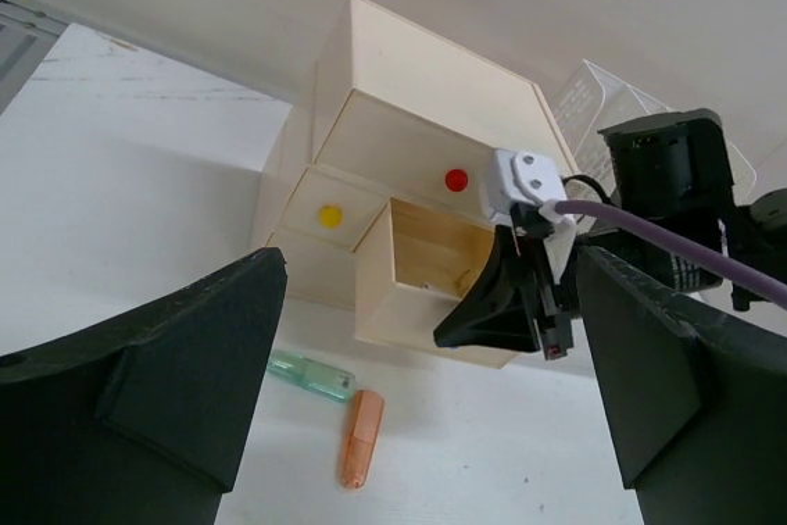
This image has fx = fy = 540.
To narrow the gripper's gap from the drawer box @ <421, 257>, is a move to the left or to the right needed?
left
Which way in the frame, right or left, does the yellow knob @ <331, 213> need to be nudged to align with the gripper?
right
